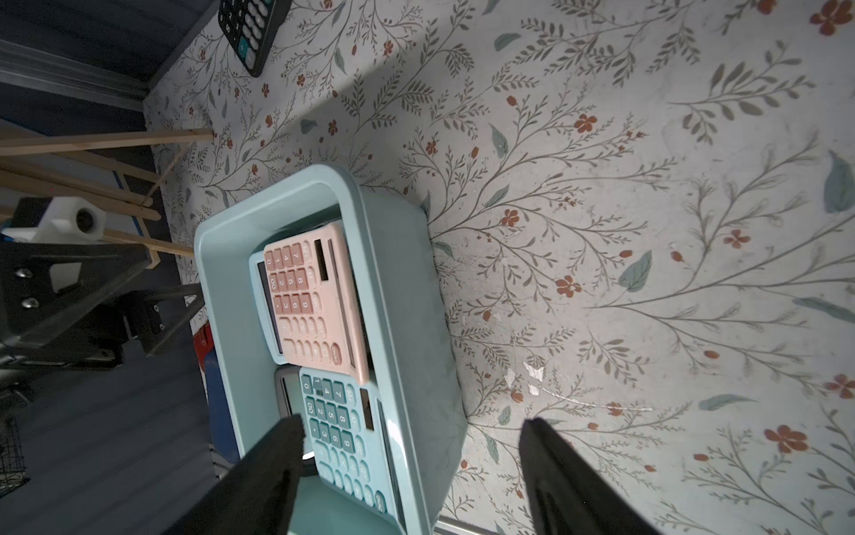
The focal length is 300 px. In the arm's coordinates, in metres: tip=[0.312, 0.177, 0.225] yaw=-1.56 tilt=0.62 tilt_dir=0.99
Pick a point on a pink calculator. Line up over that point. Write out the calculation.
Pink calculator: at (307, 261)
Going straight down, the gripper lands at: (536, 293)
Gap right in the picture ≈ -0.167 m
Gap up in the picture ≈ 0.029 m
Picture right, in the arm's axes = (cos(yaw), sin(yaw)) = (cos(-1.56), sin(-1.56)) = (0.011, -1.000)
Picture up, in the arm's axes = (-sin(yaw), cos(yaw)) = (1.000, 0.011)
Move = gap right × picture right + gap up × picture up = -0.167 × (0.011, -1.000) + 0.029 × (1.000, 0.011) = (0.027, 0.167) m
New position = tip + move = (0.312, 0.177) + (0.027, 0.167) = (0.339, 0.344) m
Length of the move = √(0.027² + 0.167²) = 0.169 m
Already lined up (within 0.02 m)? 0.169 ≥ 0.02, so no
